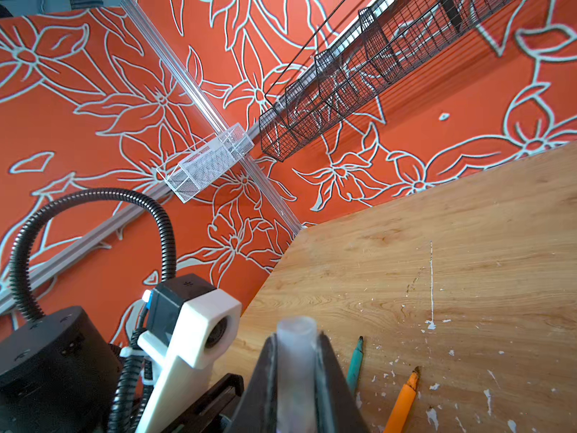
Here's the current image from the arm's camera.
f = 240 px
**Tell me how far into the scene the green pen at pixel 354,362 sits, measured from the camera. Roughly is fine.**
14 inches.

**At what distance from the camera does the point at 441,150 appear? Roughly is fine.**
22 inches.

**Determine whether the point at 497,285 is located at a distance greater than 6 inches from the camera.**
Yes.

**camera to the point at 533,281 distance pls
Roughly is fine.**
12 inches.

**Find the depth of the point at 300,367. Roughly is fine.**
3 inches.

**Quick one: depth of the point at 437,307? Roughly is fine.**
14 inches.

**What's the range from the camera to the point at 302,246? Roughly is fine.**
33 inches.

